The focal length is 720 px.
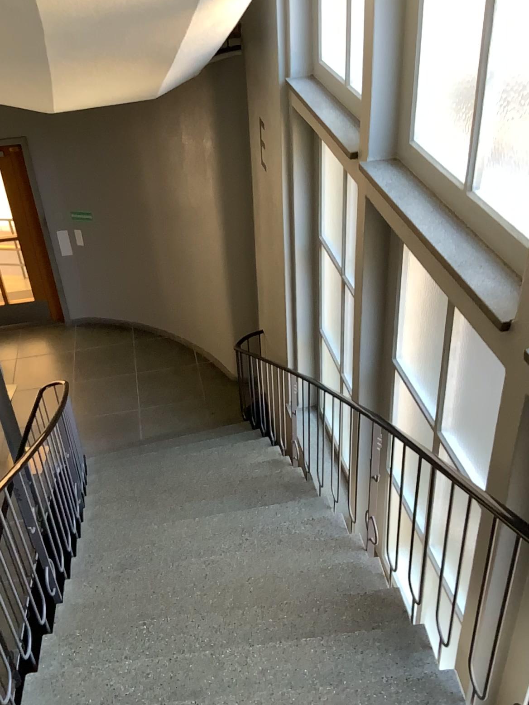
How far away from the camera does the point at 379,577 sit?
3571mm

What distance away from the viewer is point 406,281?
12.9ft

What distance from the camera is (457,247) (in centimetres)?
280

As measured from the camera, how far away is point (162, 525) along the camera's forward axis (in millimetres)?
4563

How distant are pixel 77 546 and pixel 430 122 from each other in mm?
3057

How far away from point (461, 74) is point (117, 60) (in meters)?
2.08

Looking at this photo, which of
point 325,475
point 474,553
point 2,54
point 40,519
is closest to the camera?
point 474,553

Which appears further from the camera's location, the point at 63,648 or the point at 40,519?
the point at 40,519

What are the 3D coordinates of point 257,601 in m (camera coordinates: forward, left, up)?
(3.41, 0.03, -1.16)

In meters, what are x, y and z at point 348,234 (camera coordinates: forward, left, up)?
(3.99, -0.46, 0.65)

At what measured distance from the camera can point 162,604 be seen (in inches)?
135

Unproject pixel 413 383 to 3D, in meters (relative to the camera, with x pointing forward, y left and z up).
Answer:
(3.91, -0.80, -0.17)

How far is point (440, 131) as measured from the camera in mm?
3205

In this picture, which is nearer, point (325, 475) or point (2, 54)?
point (2, 54)

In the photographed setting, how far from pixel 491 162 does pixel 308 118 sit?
2.05 meters

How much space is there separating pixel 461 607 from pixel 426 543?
41 cm

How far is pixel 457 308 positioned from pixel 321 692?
147 centimetres

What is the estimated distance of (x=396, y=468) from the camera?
331 cm

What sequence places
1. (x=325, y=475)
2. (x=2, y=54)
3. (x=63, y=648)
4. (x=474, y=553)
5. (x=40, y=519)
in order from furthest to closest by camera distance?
1. (x=325, y=475)
2. (x=2, y=54)
3. (x=40, y=519)
4. (x=63, y=648)
5. (x=474, y=553)

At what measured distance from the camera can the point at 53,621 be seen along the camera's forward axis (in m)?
3.34

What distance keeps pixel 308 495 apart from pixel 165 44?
296 cm

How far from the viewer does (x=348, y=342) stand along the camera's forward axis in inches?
170

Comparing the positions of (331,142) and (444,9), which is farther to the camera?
(331,142)
